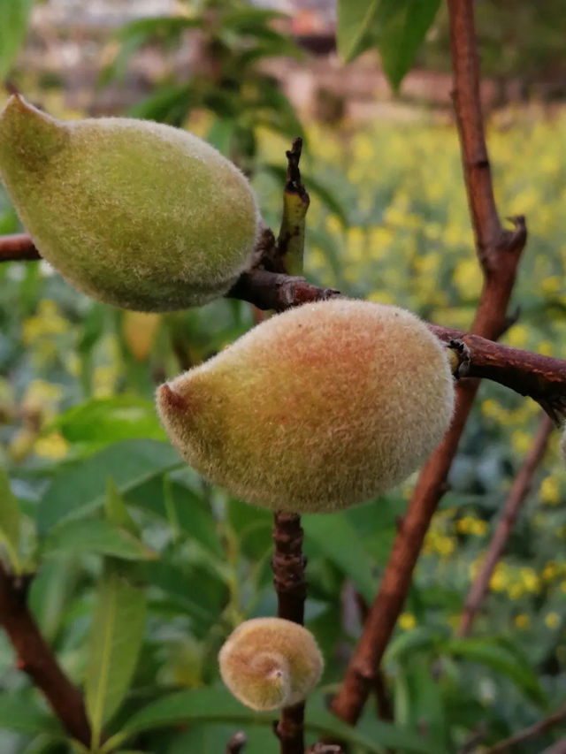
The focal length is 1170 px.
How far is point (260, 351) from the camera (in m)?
0.159
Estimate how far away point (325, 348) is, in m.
0.158
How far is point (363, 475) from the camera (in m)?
0.162
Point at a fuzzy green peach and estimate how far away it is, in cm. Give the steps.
Location: (314, 407)
Edge pixels: (171, 439), (449, 376)
Apparent size = √((449 - 171)² + (439 - 376)²) = 285 px
Physical size ≈ 3.9 cm
Distance from the camera = focal length × physical size / apparent size = 1170 × 3.9 / 285 = 16.0 cm
